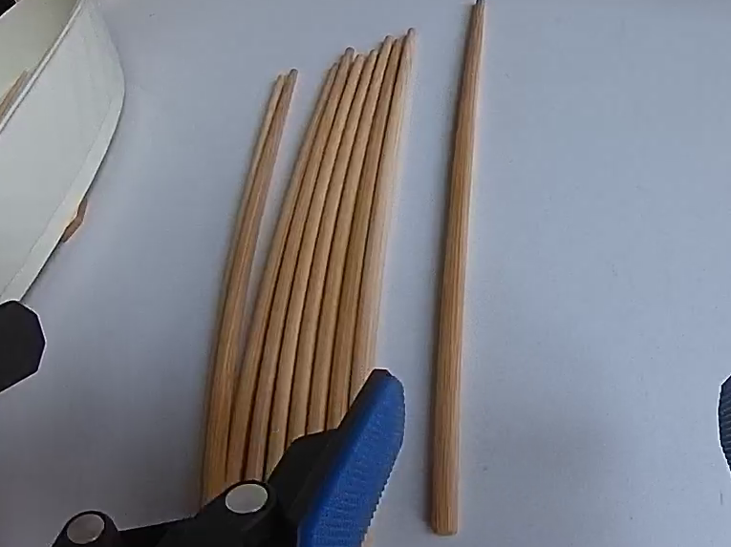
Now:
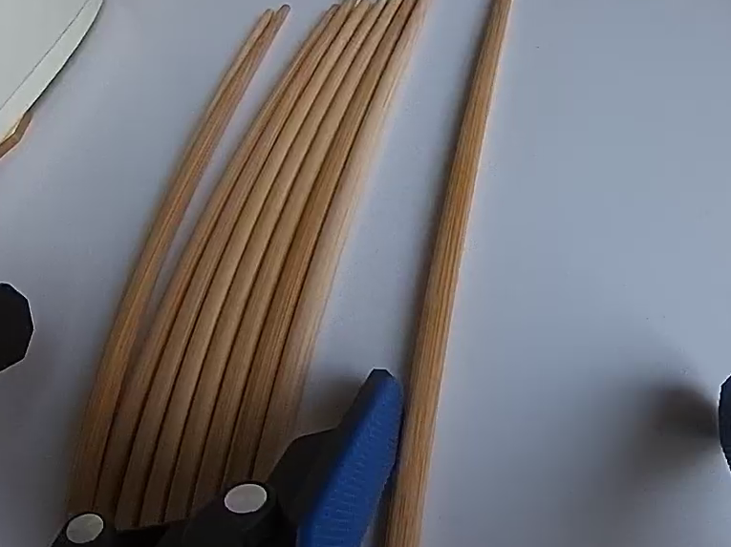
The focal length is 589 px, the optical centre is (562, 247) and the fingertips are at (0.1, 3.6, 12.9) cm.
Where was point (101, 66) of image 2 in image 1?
[138, 147]
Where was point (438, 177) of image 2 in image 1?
[440, 201]
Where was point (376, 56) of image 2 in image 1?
[380, 104]
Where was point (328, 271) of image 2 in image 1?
[374, 298]
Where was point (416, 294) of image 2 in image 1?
[434, 309]
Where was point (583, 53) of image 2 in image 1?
[546, 70]
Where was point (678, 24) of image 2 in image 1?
[622, 26]
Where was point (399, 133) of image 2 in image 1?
[409, 168]
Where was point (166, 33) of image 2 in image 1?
[193, 110]
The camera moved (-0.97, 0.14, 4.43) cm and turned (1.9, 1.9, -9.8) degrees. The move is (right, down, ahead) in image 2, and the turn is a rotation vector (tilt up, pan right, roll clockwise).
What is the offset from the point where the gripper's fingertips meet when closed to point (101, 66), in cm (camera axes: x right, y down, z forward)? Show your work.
Match in image 1: (138, 147)
Lens distortion: too large to triangulate
Depth ≈ 20.4 cm
Right of the camera ≈ -21.7 cm
Down from the camera ≈ -8.6 cm
Offset = (right, down, depth) − fingertips = (-21.7, -8.6, 20.4) − (0.1, 3.6, 12.9) = (-21.8, -12.2, 7.5) cm
Would the fingertips close on that exact spot? no
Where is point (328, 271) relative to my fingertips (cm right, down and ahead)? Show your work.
Match in image 1: (374, 298)
Lens distortion: too large to triangulate
Depth ≈ 14.0 cm
Right of the camera ≈ -5.9 cm
Down from the camera ≈ 0.6 cm
Offset = (right, down, depth) − fingertips = (-5.9, 0.6, 14.0) − (0.1, 3.6, 12.9) = (-6.0, -3.0, 1.1) cm
Would the fingertips close on that exact spot? no
